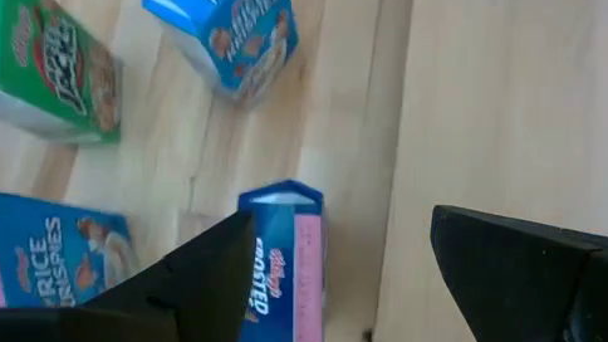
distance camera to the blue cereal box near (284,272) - 0.173 meters
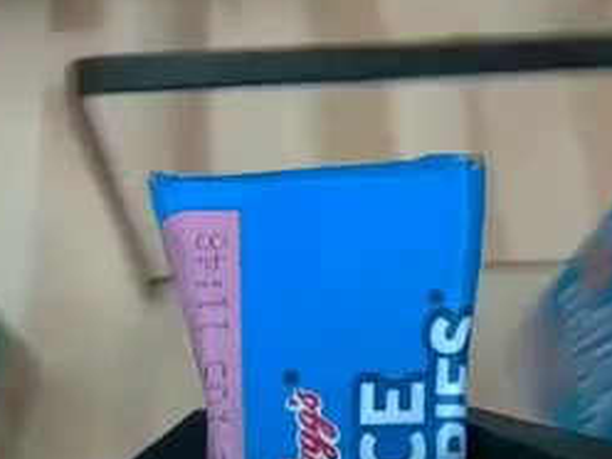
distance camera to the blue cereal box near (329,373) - 0.088 meters
